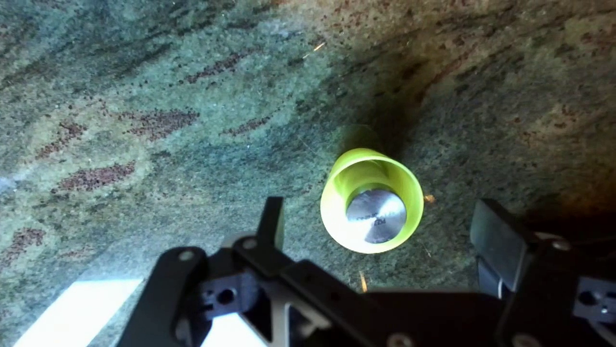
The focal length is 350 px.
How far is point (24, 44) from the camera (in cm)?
31.7
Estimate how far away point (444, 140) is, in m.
0.333
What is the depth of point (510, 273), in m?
0.130
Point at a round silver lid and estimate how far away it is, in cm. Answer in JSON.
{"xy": [375, 210], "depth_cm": 25.4}
